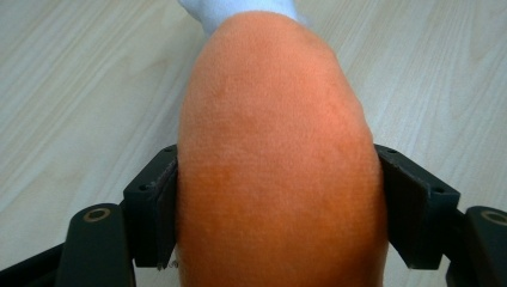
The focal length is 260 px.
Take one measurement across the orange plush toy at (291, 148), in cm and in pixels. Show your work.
True span ≈ 6.0 cm
Opposite edges: (178, 148), (373, 148)
Span in the image = 373 − 178 = 195 px
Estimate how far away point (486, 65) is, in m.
0.16
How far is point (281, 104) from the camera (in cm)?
7.3
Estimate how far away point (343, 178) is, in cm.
7.0
